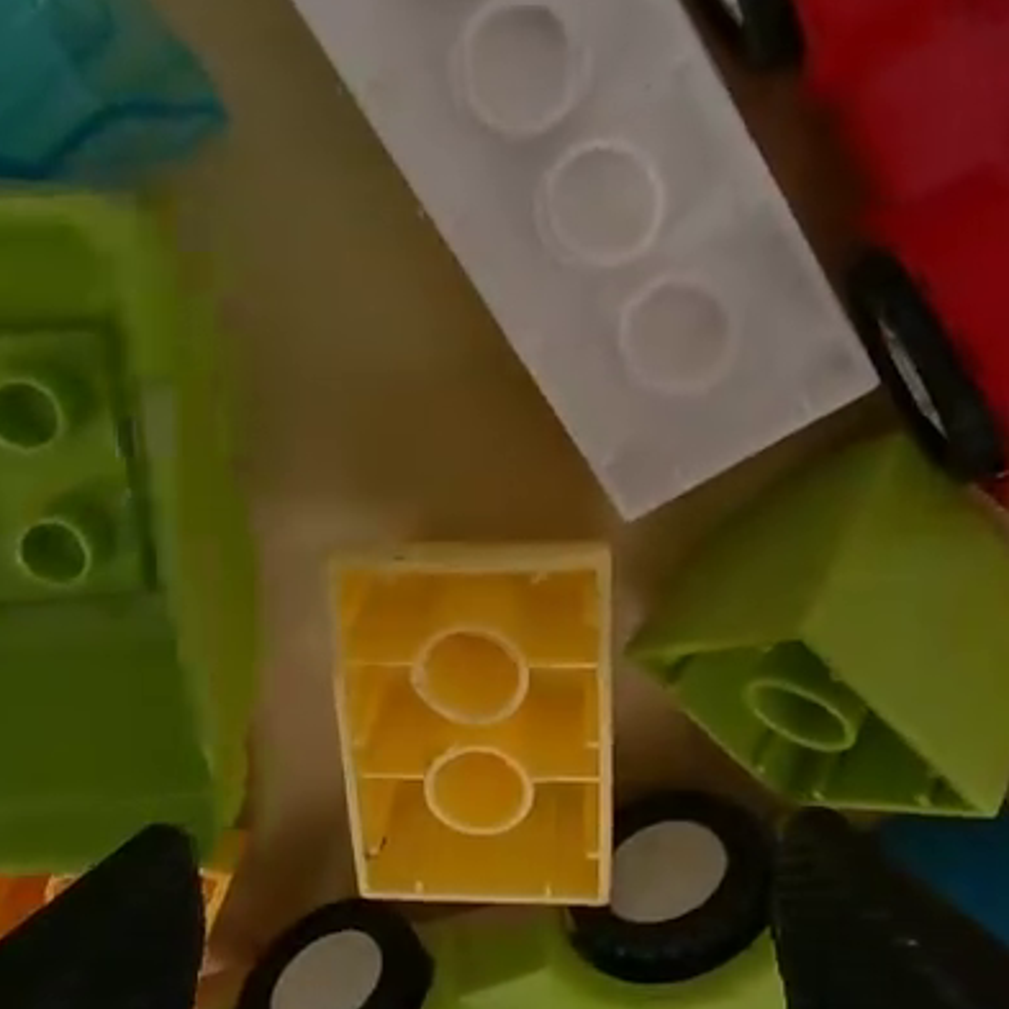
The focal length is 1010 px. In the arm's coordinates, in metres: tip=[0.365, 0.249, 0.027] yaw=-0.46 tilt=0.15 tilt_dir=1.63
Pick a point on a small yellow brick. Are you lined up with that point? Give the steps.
Small yellow brick: pixel (476, 733)
Spot straight below the gripper: (507, 725)
Error right in the picture: about -0.004 m
Error up in the picture: about -0.003 m
Picture right, in the arm's axes = (cos(yaw), sin(yaw)) = (cos(-0.46), sin(-0.46)) = (0.896, -0.444)
Picture up, in the arm's axes = (-sin(yaw), cos(yaw)) = (0.444, 0.896)
Move = error right * picture right + error up * picture up = -0.004 * (0.896, -0.444) + (-0.003) * (0.444, 0.896) = (-0.005, -0.001) m
Goal = tip + move = (0.365, 0.249) + (-0.005, -0.001) = (0.360, 0.248) m
Distance to move = sqrt((-0.005)^2 + (-0.001)^2) = 0.005 m
Lined up (within 0.02 m)? 0.005 < 0.02, so yes
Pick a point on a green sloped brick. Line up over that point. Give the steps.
Green sloped brick: pixel (851, 625)
Spot straight below the gripper: (507, 725)
Error right in the picture: about 0.038 m
Error up in the picture: about 0.016 m
Picture right, in the arm's axes = (cos(yaw), sin(yaw)) = (cos(-0.46), sin(-0.46)) = (0.896, -0.444)
Picture up, in the arm's axes = (-sin(yaw), cos(yaw)) = (0.444, 0.896)
Move = error right * picture right + error up * picture up = 0.038 * (0.896, -0.444) + 0.016 * (0.444, 0.896) = (0.041, -0.003) m
Goal = tip + move = (0.365, 0.249) + (0.041, -0.003) = (0.406, 0.246) m
Distance to move = sqrt(0.041^2 + (-0.003)^2) = 0.041 m
Lined up before moving (within 0.02 m)? 0.041 >= 0.02, so no
